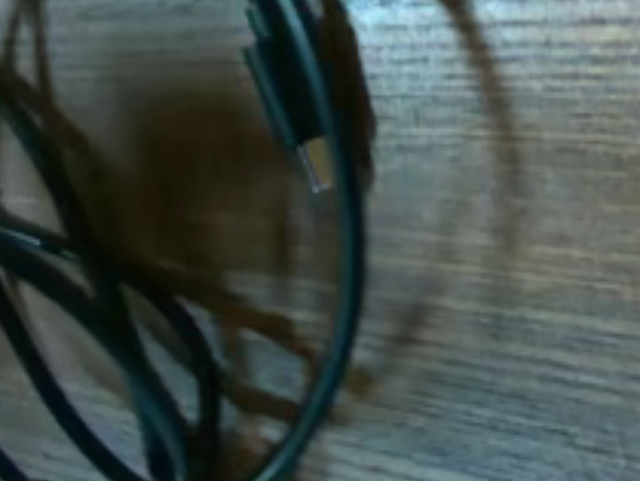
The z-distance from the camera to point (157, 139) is 0.164 metres.
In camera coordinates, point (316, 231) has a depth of 0.147 metres.
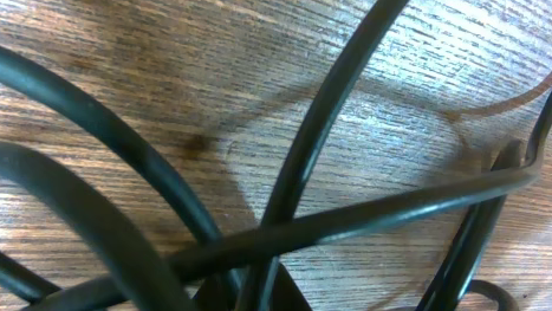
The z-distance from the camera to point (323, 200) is 0.099 metres.
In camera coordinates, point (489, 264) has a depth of 0.153 metres.
